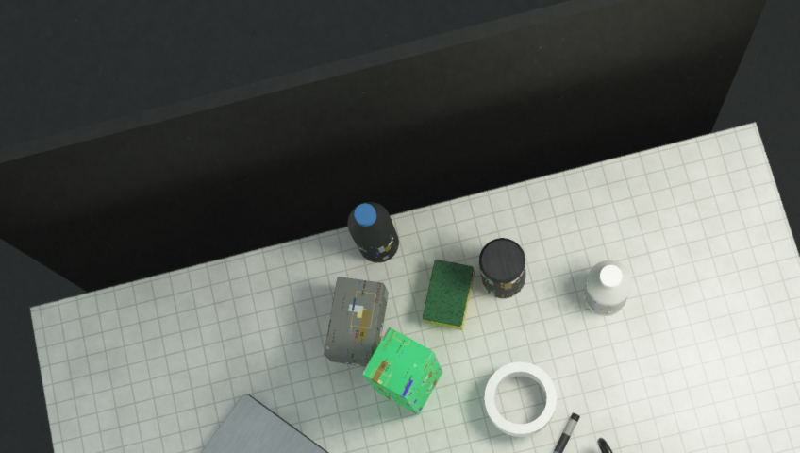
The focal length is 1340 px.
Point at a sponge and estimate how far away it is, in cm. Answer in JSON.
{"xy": [448, 294], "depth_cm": 197.6}
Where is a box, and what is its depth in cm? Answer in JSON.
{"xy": [403, 371], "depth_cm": 179.0}
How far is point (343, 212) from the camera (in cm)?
235.4
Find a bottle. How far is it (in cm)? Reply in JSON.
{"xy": [608, 288], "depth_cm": 187.2}
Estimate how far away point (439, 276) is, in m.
1.984
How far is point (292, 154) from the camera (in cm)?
199.7
